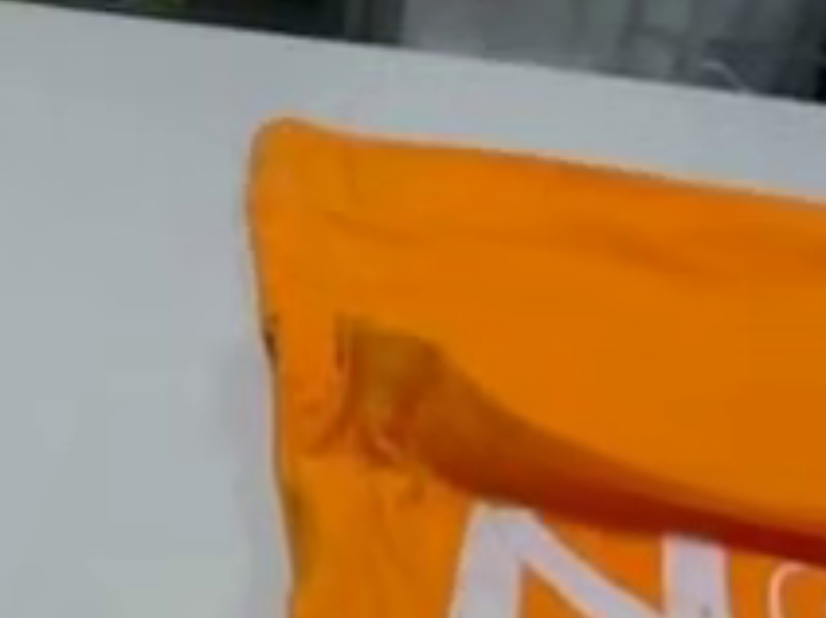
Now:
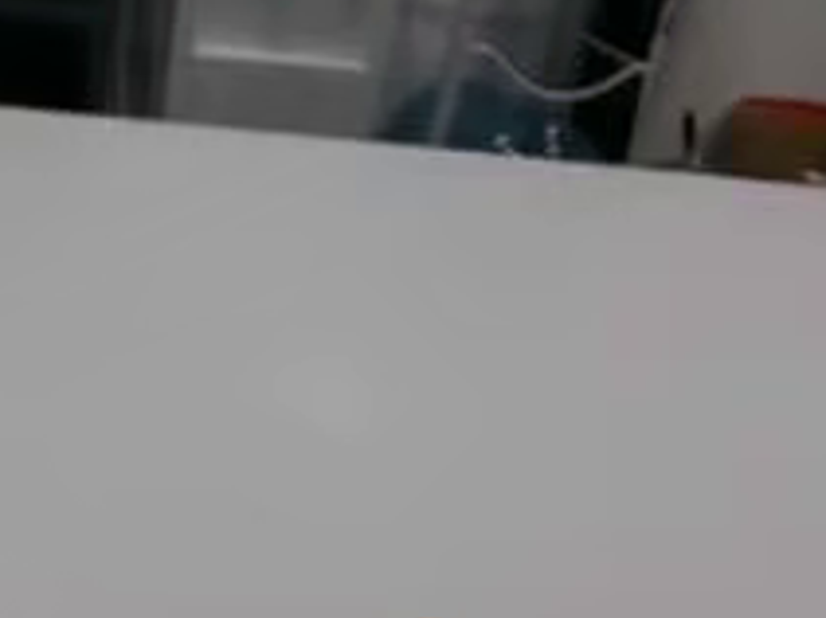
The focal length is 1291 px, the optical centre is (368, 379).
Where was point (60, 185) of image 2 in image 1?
[288, 95]
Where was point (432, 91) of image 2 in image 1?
hidden
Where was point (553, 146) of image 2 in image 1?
hidden
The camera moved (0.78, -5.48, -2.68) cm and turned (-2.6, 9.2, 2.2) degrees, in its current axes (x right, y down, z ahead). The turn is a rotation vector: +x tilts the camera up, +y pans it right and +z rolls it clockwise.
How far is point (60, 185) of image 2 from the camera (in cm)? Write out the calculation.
Match in image 1: (288, 95)
Lens distortion: small
Corrected for the turn = (288, 95) rotated by (2.6, -9.2, -2.2) degrees = (61, 33)
Shift in y = 33 − 185 = -152 px
Pixels from centre = 33 − 379 = -346 px
Depth = (focal length × move down − pixels from centre × move ahead) ÷ shift = (1291 × (-5.48) − (-346) × (-2.68)) ÷ (-152) = (-7074.68 − 927.28) ÷ (-152) = -8001.96 ÷ (-152) = 52.6 cm
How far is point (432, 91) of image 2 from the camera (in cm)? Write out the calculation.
Match in image 1: hidden, so can't triangulate
Estimated depth ≈ 190.7 cm
